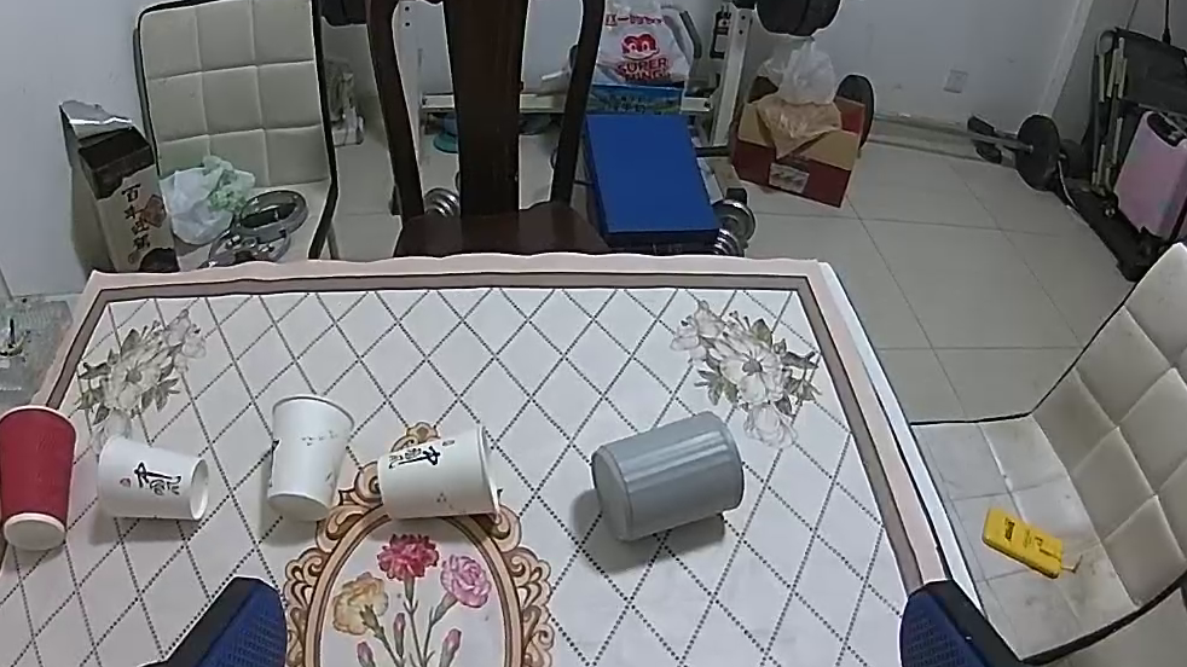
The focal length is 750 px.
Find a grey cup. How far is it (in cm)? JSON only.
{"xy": [667, 477], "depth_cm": 56.1}
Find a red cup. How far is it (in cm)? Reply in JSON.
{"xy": [33, 474], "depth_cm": 51.4}
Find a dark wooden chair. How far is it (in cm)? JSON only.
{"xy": [486, 96], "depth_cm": 129.9}
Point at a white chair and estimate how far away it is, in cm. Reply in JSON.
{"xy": [1167, 447], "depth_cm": 85.2}
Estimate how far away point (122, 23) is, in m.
1.159
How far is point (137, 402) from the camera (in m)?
0.656
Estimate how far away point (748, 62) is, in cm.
224.8
